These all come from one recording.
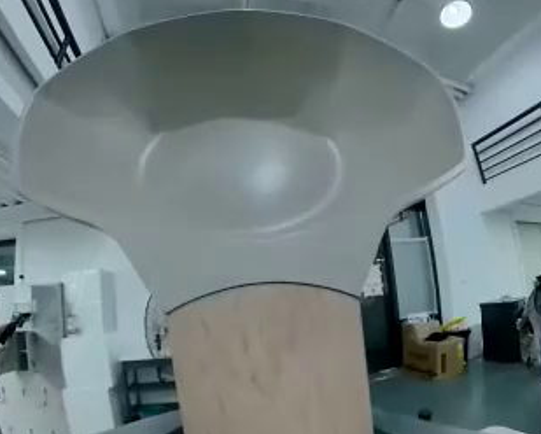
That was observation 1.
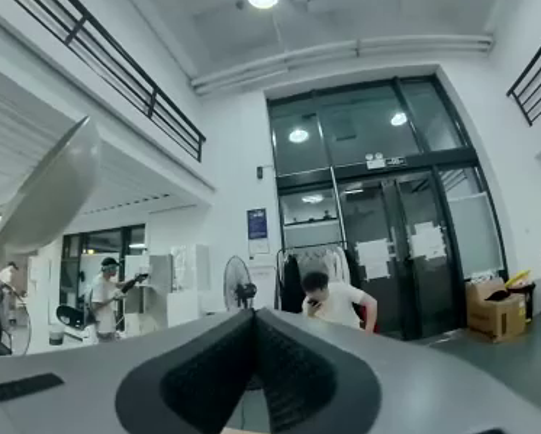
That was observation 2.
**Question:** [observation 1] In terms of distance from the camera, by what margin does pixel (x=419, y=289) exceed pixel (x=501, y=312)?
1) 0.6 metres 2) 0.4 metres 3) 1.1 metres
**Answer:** 3

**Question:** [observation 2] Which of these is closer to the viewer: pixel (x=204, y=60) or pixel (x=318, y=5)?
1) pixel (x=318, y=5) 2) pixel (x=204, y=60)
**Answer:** 1

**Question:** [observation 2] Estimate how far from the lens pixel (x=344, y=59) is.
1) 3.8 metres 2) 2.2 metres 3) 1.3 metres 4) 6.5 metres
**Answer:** 1

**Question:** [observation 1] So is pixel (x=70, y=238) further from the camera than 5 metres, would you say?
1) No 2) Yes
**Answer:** 1

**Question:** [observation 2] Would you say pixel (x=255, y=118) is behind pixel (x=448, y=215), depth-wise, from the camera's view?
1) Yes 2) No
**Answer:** 1

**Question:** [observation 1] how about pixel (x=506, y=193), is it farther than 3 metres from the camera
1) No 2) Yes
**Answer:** 2

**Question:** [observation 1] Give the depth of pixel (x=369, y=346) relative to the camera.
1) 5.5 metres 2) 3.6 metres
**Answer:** 2

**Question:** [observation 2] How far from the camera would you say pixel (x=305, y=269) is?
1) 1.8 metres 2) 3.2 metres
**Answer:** 2

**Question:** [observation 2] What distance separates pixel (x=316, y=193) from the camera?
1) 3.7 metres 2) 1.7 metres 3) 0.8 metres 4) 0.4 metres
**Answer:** 1

